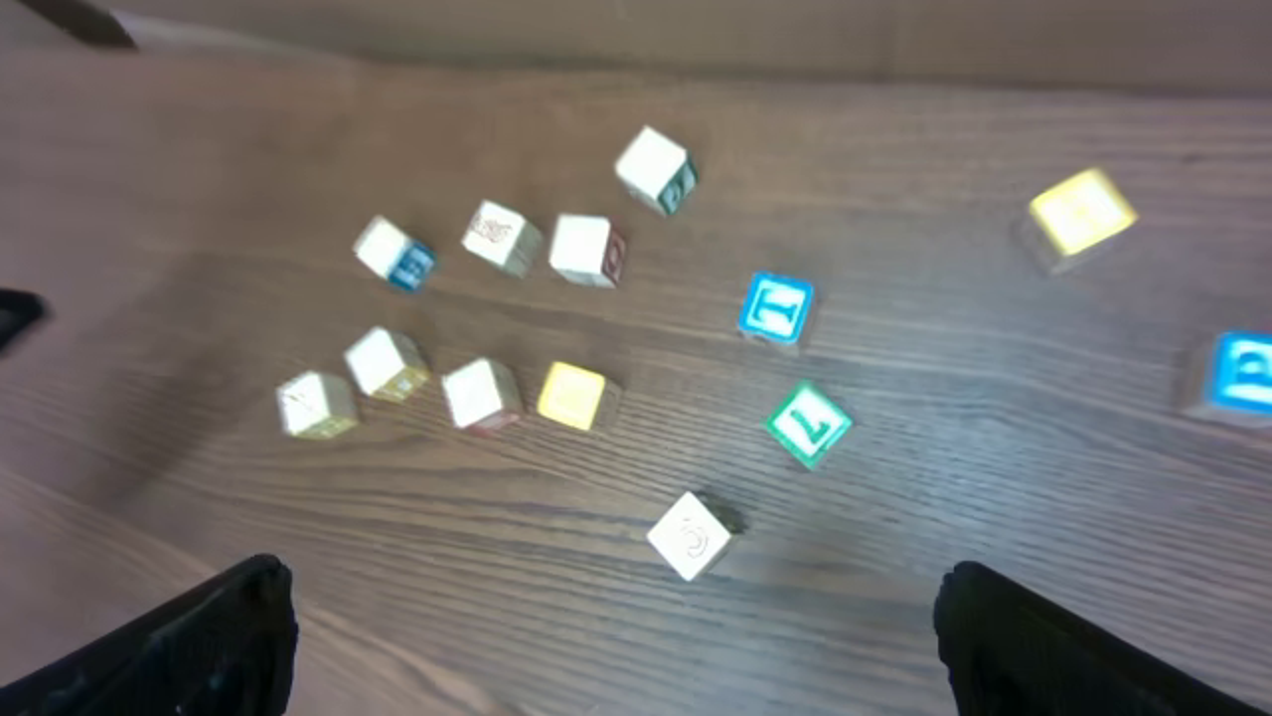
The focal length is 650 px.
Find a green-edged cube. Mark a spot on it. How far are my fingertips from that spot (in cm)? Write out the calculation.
Where the fingertips would meet: at (628, 592), depth ≈ 9.5 cm
Green-edged cube: at (809, 424), depth ≈ 29.3 cm
Forward = object depth - fingertip depth = 29.3 - 9.5 = 19.8 cm
Right of the fingertips ≈ 8.2 cm
Down from the fingertips ≈ -0.3 cm
Distance = sqrt(forward^2 + right^2 + down^2) = sqrt(19.8^2 + 8.2^2 + (-0.3)^2) = 21.4 cm
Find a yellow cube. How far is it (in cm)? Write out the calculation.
Position in the image: (581, 394)
Opposite edges: (545, 387), (615, 410)
Span in the image = sqrt((615 - 545)^2 + (410 - 387)^2) = 74 px
Physical span ≈ 3.9 cm
Distance = focal length * physical span / span in the image = 650 * 3.9 / 74 = 34.3 cm
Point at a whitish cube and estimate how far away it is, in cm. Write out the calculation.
Position in the image: (656, 170)
Opposite edges: (627, 148), (689, 194)
Span in the image = sqrt((689 - 627)^2 + (194 - 148)^2) = 77 px
Physical span ≈ 4.3 cm
Distance = focal length * physical span / span in the image = 650 * 4.3 / 77 = 36.3 cm
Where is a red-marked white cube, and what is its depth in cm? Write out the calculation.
Position in the image: (589, 247)
Opposite edges: (554, 244), (624, 256)
Span in the image = sqrt((624 - 554)^2 + (256 - 244)^2) = 71 px
Physical span ≈ 4.0 cm
Distance = focal length * physical span / span in the image = 650 * 4.0 / 71 = 36.6 cm
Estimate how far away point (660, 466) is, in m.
0.343
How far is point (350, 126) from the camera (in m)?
0.475
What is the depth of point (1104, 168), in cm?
30.3
